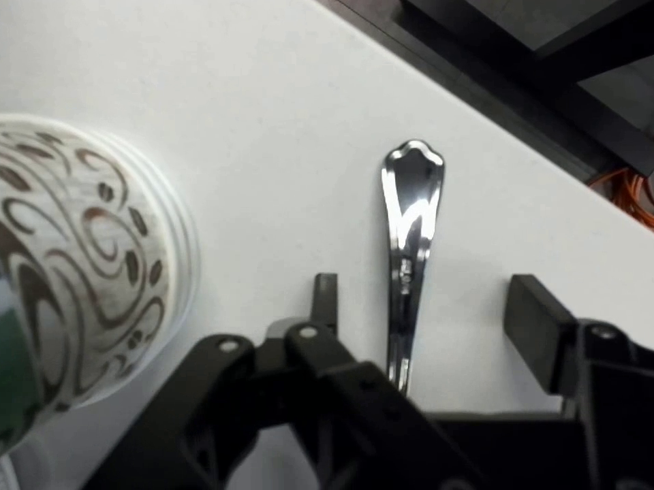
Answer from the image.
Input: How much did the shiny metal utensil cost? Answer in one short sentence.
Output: I can't tell its price from the photo.
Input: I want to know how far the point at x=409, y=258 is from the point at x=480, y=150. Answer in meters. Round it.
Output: 0.04 m
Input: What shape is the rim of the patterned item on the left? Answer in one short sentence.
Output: The rim is round.
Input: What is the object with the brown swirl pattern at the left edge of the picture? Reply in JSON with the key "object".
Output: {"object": "paper cup"}
